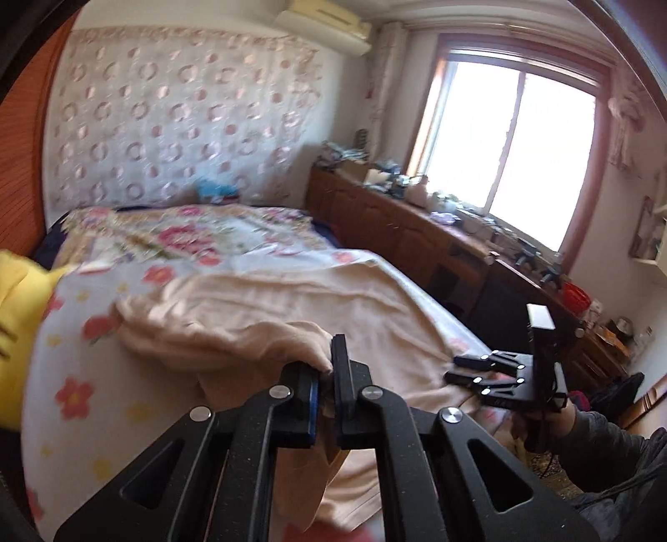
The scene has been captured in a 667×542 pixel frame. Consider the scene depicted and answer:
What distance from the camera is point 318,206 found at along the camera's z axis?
220.3 cm

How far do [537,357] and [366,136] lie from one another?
2.386 m

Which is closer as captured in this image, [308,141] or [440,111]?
[440,111]

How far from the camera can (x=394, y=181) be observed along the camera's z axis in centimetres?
187.1

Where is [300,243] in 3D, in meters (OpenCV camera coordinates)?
(-0.126, -0.175, 1.211)

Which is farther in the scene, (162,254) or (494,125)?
(494,125)

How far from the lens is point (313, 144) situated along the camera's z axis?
2098mm

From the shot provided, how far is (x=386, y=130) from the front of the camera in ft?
6.475

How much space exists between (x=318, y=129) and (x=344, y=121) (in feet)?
0.994

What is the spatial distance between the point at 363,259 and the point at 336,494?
48.2 cm

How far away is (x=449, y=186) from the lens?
1.752 meters

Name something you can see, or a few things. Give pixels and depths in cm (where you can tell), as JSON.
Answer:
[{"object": "floral bedspread", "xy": [75, 375]}, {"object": "beige garment", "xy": [375, 317], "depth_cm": 39.3}]

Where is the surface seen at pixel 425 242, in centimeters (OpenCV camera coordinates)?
(57.9, -22.6, 143.9)

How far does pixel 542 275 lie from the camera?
110.7cm

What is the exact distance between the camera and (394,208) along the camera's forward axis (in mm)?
1586

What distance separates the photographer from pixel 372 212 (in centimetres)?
173.7

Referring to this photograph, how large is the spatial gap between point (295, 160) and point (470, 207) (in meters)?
1.498

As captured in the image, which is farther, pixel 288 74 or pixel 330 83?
pixel 330 83
